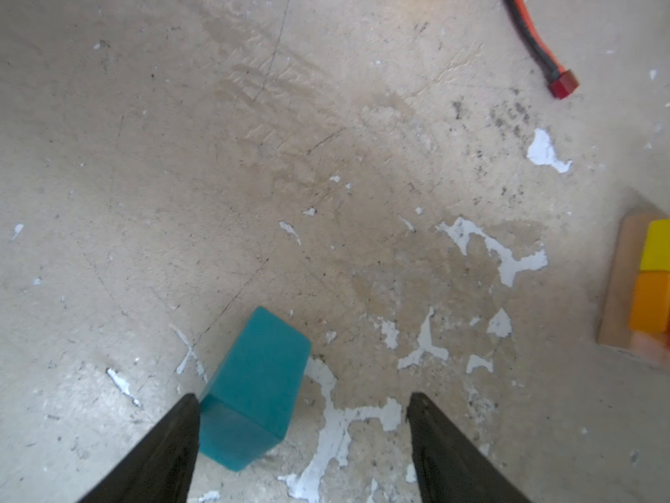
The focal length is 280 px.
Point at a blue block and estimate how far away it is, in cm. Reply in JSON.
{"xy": [250, 393], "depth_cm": 9.6}
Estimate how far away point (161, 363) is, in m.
0.114
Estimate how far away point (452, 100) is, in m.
0.153
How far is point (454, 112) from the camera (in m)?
0.153
